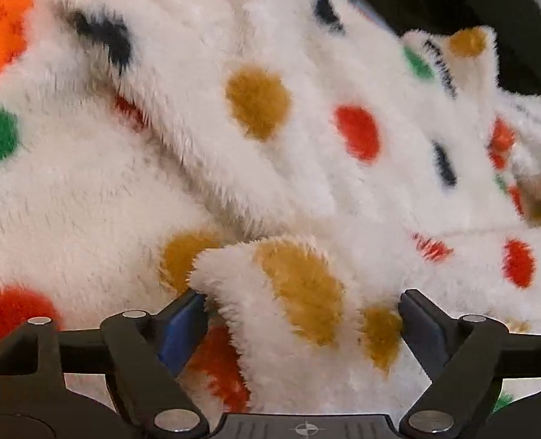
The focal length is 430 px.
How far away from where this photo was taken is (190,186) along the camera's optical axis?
18.2 cm

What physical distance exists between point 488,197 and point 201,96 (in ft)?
0.719

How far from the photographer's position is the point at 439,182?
25.3 centimetres

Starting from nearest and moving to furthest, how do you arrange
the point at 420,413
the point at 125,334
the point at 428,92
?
the point at 420,413 < the point at 125,334 < the point at 428,92

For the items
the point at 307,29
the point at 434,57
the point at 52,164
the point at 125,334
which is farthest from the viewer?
the point at 434,57

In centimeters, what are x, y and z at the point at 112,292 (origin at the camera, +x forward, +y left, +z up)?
(14.7, 5.7, -2.7)

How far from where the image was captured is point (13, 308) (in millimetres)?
123

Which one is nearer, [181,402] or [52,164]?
[181,402]

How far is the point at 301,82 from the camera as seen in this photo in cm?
20.0

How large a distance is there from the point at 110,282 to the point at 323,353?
79mm

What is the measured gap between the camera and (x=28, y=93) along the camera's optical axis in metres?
0.151

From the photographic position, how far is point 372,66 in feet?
0.809

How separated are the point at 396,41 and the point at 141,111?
0.602ft

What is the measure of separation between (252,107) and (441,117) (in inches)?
6.17

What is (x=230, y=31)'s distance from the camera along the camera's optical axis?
0.181 metres

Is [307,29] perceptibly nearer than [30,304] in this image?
No

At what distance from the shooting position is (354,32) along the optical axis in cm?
25.4

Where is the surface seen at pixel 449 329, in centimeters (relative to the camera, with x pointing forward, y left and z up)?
(10.0, -4.4, -2.8)

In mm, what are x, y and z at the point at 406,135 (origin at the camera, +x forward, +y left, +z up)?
(244, -81, 50)

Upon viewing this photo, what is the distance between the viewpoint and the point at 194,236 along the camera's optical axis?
17.5cm

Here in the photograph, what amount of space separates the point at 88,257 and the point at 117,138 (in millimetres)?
53

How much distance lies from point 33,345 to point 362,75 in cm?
21.6

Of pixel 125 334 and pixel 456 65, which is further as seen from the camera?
pixel 456 65
